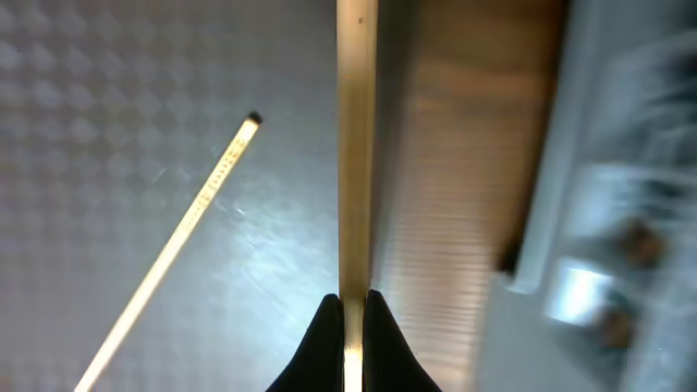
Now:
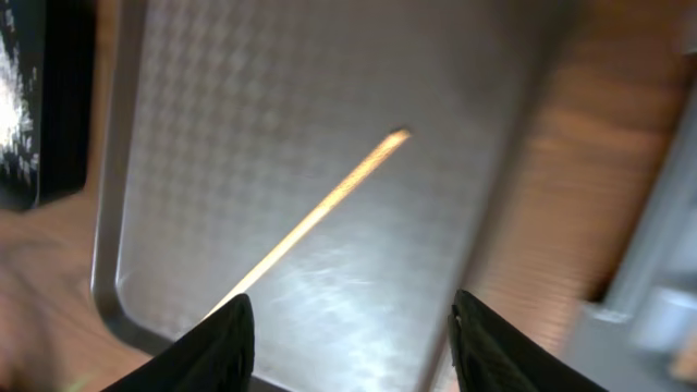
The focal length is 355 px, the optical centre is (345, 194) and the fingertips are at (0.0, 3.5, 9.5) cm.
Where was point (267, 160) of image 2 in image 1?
[99, 183]
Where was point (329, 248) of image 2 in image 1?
[205, 273]
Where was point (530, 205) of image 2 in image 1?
[419, 174]
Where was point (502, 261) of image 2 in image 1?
[399, 242]
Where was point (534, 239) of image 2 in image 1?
[431, 210]
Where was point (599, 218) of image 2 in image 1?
[495, 176]
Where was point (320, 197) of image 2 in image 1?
[179, 216]
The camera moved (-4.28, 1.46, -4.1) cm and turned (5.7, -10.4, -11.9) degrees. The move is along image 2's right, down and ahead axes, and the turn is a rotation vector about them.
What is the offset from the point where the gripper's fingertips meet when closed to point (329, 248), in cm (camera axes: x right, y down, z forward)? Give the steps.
Match in image 1: (205, 273)
Lens distortion: small
With the camera's turn undone = (205, 273) rotated by (-5.7, 10.4, 11.9) degrees = (256, 282)
Shift in x = 256 - 329 = -73 px
Pixels from centre = 256 - 345 = -89 px
Depth = (focal length * move right - pixels from centre * move ahead) / shift = (355 * (-4.28) - (-89) * (-4.1)) / (-73) = (-1519.4 - 364.9) / (-73) = -1884.3 / (-73) = 25.8 cm
Right of the camera = (x - centre x) * depth / focal length = (329 - 345) * 25.8 / 355 = -1.2 cm
Down from the camera = (y - centre y) * depth / focal length = (248 - 194) * 25.8 / 355 = 3.9 cm
From the fingertips = (right, down, depth) - fingertips = (-1.2, 3.9, 25.8) - (0.0, 3.5, 9.5) = (-1.2, 0.4, 16.3) cm
Between the fingers? no
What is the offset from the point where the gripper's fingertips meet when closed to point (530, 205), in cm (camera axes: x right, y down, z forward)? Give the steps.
Match in image 1: (419, 174)
Lens distortion: small
With the camera's turn undone = (419, 174) rotated by (-5.7, 10.4, 11.9) degrees = (488, 233)
Shift in x = 488 - 530 = -42 px
Pixels from centre = 488 - 345 = 143 px
Depth = (focal length * move right - pixels from centre * move ahead) / shift = (355 * (-4.28) - 143 * (-4.1)) / (-42) = (-1519.4 - (-586.3)) / (-42) = -933.1 / (-42) = 22.2 cm
Right of the camera = (x - centre x) * depth / focal length = (530 - 345) * 22.2 / 355 = 11.6 cm
Down from the camera = (y - centre y) * depth / focal length = (205 - 194) * 22.2 / 355 = 0.7 cm
From the fingertips = (right, down, depth) - fingertips = (11.6, 0.7, 22.2) - (0.0, 3.5, 9.5) = (11.6, -2.8, 12.7) cm
Between the fingers? no
